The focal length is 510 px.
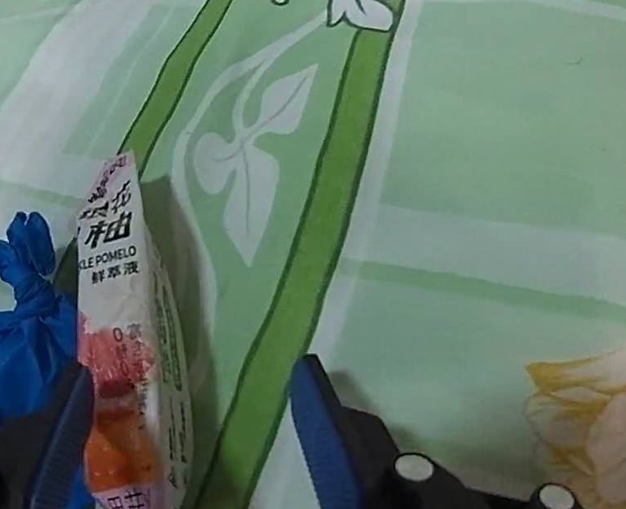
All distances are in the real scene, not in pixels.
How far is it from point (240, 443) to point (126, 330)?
0.045 meters

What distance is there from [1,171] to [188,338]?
132 millimetres

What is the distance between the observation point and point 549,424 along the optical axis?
0.111m

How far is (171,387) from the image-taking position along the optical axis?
0.127 metres

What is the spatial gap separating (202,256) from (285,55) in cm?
8.9

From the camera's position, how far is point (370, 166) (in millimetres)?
160

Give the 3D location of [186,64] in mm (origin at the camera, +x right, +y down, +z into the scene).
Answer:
(-52, -82, 202)

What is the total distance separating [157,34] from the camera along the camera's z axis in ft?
0.711

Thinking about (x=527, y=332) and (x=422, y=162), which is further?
(x=422, y=162)

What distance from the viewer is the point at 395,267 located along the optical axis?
0.471 ft

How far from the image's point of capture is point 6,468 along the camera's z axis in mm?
70

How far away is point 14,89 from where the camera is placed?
224 millimetres

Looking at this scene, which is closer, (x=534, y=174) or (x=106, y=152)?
(x=534, y=174)

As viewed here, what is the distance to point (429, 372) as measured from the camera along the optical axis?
12.8cm

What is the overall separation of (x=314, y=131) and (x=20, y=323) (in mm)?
117

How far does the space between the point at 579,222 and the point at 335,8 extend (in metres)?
0.131

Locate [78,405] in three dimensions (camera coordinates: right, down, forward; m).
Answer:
(-0.048, 0.033, 0.095)

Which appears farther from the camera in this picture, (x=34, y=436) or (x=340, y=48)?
(x=340, y=48)

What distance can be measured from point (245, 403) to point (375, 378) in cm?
3.7

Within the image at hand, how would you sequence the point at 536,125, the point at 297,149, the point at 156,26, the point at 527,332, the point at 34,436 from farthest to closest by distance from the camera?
the point at 156,26
the point at 297,149
the point at 536,125
the point at 527,332
the point at 34,436

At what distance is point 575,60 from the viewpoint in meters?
0.153

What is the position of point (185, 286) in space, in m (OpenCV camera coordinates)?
(-0.041, 0.011, 0.159)

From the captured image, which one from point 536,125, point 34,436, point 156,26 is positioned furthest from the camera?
point 156,26
